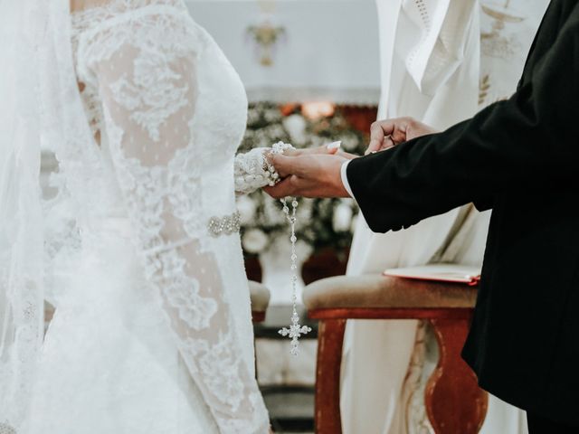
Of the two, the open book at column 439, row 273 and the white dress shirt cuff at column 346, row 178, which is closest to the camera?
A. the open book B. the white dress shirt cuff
B
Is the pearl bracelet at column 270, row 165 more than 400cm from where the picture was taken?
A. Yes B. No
B
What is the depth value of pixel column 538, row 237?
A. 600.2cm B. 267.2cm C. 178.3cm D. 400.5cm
C
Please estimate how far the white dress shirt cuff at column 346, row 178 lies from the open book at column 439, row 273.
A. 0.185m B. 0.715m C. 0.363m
B
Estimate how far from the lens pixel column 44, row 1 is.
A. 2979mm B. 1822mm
B
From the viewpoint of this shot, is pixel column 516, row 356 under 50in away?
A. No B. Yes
A
